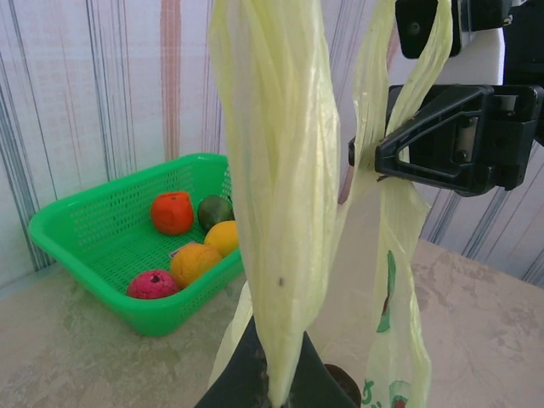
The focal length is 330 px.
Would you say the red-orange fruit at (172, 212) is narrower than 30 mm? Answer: no
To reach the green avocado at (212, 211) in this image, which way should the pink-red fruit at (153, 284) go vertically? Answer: up
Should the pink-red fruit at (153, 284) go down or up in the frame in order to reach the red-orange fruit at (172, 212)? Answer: up
